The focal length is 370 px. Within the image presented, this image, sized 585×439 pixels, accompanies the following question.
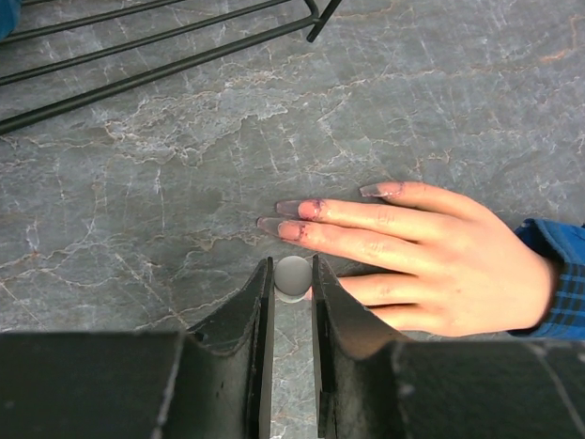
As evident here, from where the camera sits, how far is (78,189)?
0.162 m

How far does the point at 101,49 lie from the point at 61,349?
187 millimetres

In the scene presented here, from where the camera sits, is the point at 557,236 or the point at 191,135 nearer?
the point at 191,135

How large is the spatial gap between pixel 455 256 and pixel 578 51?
1.179 feet

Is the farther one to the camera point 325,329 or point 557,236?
point 557,236

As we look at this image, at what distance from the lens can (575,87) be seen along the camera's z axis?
0.372 meters

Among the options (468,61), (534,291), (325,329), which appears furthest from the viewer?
(468,61)

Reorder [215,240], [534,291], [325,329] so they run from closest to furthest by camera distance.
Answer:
1. [325,329]
2. [215,240]
3. [534,291]

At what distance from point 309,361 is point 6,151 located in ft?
0.549

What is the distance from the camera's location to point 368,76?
25.0 cm

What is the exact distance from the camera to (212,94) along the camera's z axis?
199mm

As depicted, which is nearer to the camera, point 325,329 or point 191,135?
point 325,329

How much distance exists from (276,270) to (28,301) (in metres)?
0.101

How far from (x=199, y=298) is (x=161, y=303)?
0.68 inches

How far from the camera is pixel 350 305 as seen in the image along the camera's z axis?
0.320ft

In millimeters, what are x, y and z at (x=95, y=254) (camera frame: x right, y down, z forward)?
(-85, 15, 160)

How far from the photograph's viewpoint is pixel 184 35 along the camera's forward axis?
19.9 centimetres

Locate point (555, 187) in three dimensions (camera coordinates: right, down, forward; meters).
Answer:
(0.233, -0.028, 0.319)

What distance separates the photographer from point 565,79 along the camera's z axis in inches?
14.49

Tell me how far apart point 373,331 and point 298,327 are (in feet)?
0.383

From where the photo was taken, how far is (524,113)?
32.3 centimetres

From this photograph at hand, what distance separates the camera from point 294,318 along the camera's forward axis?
0.628ft

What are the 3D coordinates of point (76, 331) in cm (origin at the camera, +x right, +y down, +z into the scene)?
(-8.9, 4.6, 15.1)
